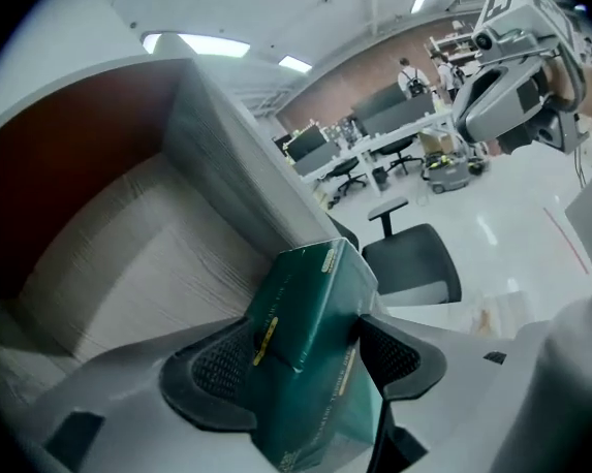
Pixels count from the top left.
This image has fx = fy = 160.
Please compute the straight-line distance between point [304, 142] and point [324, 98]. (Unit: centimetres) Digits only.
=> 288.0
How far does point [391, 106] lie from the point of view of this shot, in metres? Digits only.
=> 1.266
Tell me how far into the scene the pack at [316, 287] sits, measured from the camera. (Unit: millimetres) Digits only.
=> 88
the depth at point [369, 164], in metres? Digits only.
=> 2.323
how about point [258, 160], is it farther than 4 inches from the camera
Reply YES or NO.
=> YES
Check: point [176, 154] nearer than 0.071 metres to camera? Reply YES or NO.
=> NO
